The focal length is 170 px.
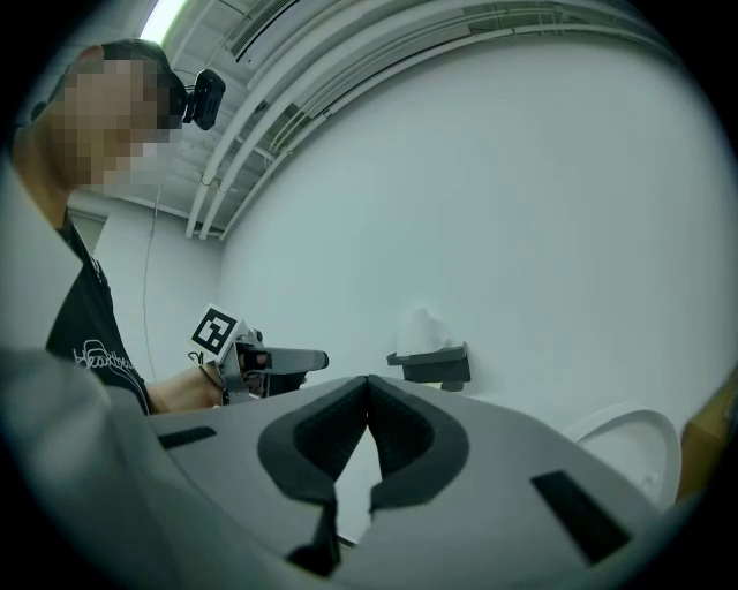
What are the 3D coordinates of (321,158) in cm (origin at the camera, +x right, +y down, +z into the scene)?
(-28.5, -78.7, 85.4)

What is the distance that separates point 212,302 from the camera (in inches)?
64.65

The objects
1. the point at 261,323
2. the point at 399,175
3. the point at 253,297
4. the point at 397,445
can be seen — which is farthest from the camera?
the point at 253,297

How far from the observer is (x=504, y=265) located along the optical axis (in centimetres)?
34.6

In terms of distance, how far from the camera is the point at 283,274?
84.2 centimetres

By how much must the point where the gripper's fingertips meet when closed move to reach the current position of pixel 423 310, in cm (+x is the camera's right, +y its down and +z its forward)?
(13.5, -1.0, 29.7)

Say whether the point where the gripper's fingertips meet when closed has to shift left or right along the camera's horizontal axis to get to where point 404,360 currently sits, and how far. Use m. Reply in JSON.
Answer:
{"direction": "right", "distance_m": 0.080}

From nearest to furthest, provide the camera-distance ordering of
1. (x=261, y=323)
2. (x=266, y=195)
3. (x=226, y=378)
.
(x=226, y=378)
(x=261, y=323)
(x=266, y=195)

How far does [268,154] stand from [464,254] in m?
1.55

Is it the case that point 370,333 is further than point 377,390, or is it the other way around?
point 370,333

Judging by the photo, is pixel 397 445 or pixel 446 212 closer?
pixel 397 445

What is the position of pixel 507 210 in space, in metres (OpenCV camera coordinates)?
(0.350, -0.209, 0.350)

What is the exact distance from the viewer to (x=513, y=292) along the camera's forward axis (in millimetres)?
329

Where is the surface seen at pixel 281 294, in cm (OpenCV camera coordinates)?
(-44.4, 0.9, 82.4)

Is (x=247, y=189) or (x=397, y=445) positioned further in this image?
(x=247, y=189)

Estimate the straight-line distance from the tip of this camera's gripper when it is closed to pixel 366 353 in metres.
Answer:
0.43

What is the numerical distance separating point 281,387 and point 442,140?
82.1 centimetres

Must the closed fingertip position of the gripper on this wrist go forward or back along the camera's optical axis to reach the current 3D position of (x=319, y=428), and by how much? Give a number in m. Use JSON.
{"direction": "back", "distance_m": 0.048}

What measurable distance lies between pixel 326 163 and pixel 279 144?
0.67 meters

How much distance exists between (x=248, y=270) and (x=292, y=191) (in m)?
0.67

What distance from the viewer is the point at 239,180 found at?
137.1 centimetres

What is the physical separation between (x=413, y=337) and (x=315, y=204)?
763mm

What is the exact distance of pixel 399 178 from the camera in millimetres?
541

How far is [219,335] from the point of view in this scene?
17.6 centimetres

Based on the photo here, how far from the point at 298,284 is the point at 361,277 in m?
0.35

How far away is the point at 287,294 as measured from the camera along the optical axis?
2.607ft

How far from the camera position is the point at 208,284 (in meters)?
1.65
